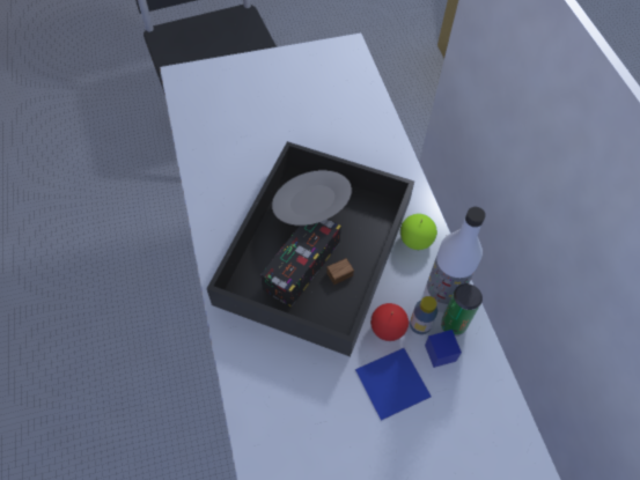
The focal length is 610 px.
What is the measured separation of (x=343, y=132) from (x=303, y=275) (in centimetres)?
44.8

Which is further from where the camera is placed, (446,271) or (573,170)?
(573,170)

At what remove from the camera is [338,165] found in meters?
1.351

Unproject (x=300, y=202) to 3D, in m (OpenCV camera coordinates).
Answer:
(-0.041, -0.079, 1.291)

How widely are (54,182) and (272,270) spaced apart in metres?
1.614

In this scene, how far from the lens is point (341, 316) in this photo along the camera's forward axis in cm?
121.9

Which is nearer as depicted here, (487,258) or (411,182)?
(411,182)

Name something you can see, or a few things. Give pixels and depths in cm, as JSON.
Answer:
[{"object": "box", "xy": [300, 260], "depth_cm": 120.6}, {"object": "block", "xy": [339, 271], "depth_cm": 124.4}, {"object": "bottle", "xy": [424, 315], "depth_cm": 114.0}]

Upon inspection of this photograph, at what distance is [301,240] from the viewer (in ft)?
4.042

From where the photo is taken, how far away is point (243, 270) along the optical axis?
127.1 centimetres

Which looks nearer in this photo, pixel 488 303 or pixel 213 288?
pixel 213 288

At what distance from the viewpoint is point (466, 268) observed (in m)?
1.075

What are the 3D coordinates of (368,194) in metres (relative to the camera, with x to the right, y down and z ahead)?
(0.111, -0.103, 1.378)

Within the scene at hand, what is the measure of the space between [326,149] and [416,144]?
3.978 ft

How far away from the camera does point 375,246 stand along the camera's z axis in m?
1.306

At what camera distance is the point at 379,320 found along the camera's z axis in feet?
3.781

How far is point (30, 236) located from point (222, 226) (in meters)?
1.322

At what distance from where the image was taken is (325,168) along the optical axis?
1.375 metres
